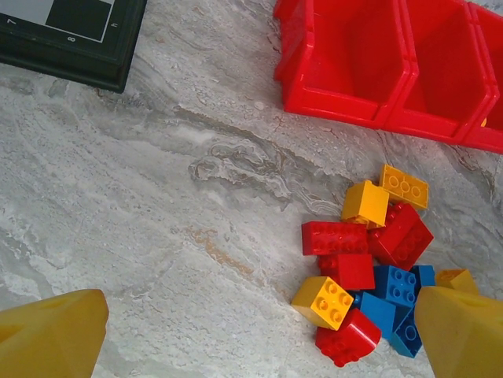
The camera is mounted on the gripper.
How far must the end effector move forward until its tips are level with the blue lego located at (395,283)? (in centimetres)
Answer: Around 15.4 centimetres to go.
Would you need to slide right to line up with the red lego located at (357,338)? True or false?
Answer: True.
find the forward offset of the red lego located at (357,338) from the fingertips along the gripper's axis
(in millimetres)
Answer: 110 millimetres or so.
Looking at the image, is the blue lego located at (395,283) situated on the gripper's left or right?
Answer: The blue lego located at (395,283)? right.
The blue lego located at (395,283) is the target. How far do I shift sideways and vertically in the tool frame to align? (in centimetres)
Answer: You'd move 12.9 centimetres to the right and 13.2 centimetres down.
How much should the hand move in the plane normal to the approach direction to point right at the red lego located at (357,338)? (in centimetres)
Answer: Aligning the claw with the red lego located at (357,338) in the gripper's own frame takes 8.3 centimetres to the right and 15.1 centimetres down.
